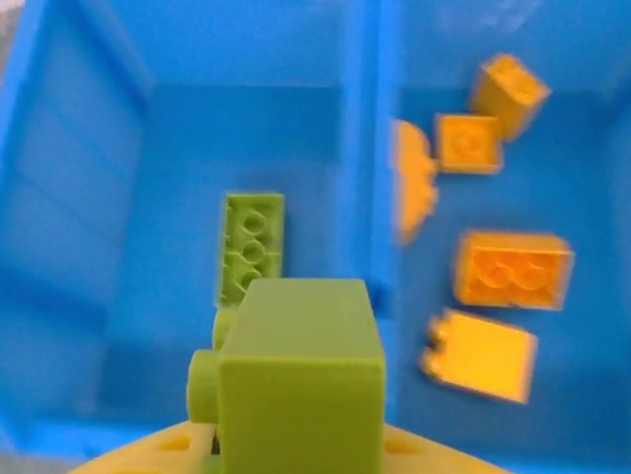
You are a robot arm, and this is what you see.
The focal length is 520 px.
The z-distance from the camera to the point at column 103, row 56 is 27 cm.
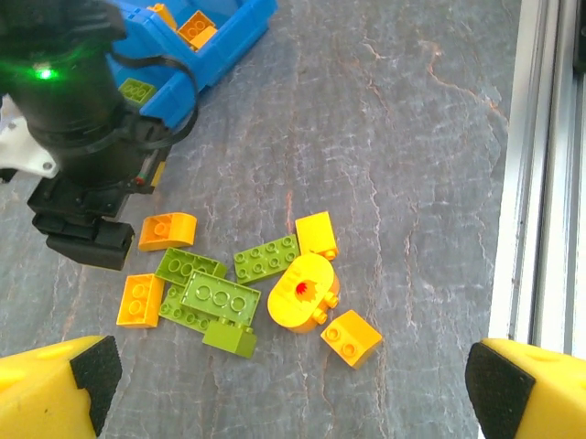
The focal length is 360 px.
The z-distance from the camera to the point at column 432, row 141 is 35 cm.
